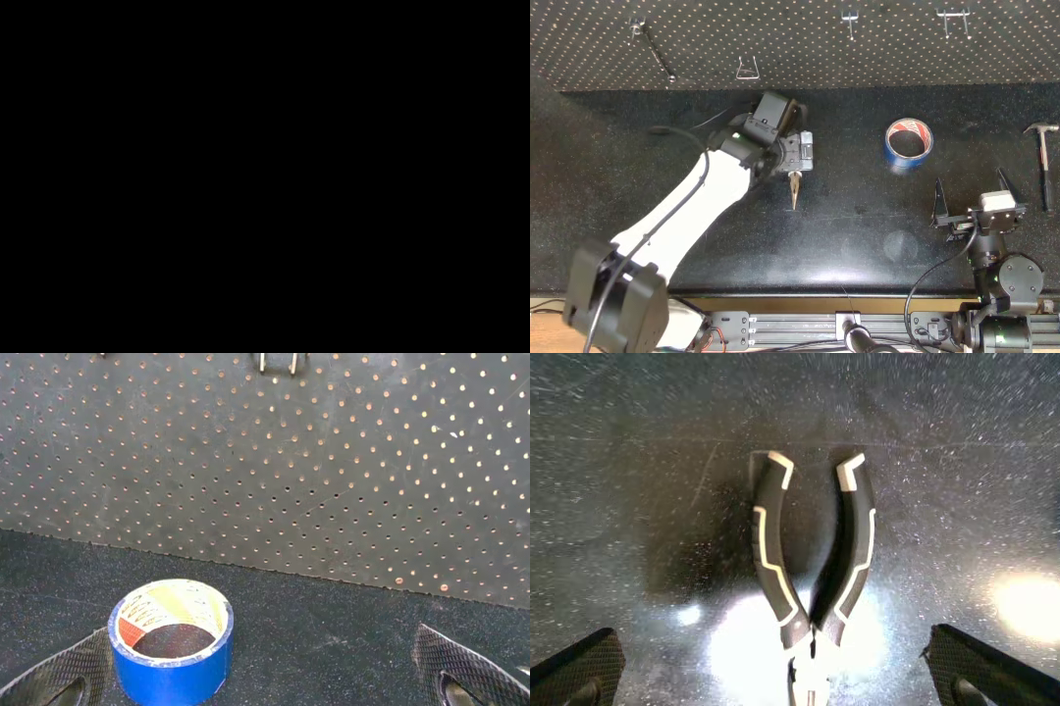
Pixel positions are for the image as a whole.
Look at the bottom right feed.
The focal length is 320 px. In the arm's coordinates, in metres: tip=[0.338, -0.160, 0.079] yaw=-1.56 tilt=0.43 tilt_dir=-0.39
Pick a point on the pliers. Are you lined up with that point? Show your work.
Pliers: pixel (769, 558)
Spot straight below the gripper: (753, 591)
Offset right in the picture ≈ 0.006 m
Offset up in the picture ≈ 0.020 m
Picture right, in the arm's axes = (cos(yaw), sin(yaw)) = (cos(-1.56), sin(-1.56)) = (0.011, -1.000)
Picture up, in the arm's axes = (-sin(yaw), cos(yaw)) = (1.000, 0.011)
Move = offset right × picture right + offset up × picture up = 0.006 × (0.011, -1.000) + 0.020 × (1.000, 0.011) = (0.020, -0.006) m
Target = tip + move = (0.338, -0.160) + (0.020, -0.006) = (0.358, -0.166) m
Distance to move = √(0.020² + (-0.006)²) = 0.021 m
Lined up (within 0.02 m)? 0.021 ≥ 0.02, so no
